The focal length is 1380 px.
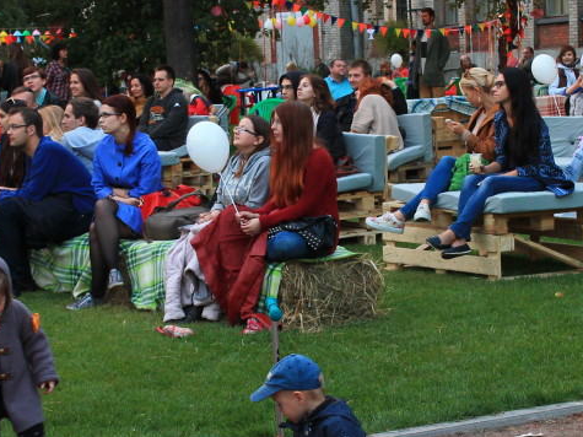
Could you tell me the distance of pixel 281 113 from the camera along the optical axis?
9295 millimetres

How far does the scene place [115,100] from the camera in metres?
11.2

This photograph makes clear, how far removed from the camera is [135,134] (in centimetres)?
1138

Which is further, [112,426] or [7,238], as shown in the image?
[7,238]

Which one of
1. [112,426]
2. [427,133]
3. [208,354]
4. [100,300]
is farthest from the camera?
[427,133]

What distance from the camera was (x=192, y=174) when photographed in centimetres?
1549

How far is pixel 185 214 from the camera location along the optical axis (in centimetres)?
1090

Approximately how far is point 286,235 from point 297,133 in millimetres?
694

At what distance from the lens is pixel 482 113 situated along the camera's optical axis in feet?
38.0

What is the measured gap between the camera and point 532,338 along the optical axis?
881 cm

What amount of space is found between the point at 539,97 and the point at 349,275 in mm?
8862

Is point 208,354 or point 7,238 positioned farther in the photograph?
point 7,238

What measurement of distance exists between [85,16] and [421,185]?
56.2 feet

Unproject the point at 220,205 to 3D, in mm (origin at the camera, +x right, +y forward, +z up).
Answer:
(-530, 10271, 96)

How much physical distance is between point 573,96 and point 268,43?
93.6ft

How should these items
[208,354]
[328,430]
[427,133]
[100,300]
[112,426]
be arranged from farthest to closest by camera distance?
[427,133]
[100,300]
[208,354]
[112,426]
[328,430]

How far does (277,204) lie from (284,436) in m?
2.91

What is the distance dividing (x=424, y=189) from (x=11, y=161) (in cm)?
341

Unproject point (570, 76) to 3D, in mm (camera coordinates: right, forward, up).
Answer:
(3692, 18411, 1880)

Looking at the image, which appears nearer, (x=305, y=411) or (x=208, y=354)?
(x=305, y=411)

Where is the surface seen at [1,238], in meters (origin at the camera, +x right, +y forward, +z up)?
(-2.33, 11.06, -0.16)

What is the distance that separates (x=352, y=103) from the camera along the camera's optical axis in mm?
14427

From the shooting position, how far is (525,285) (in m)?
10.6
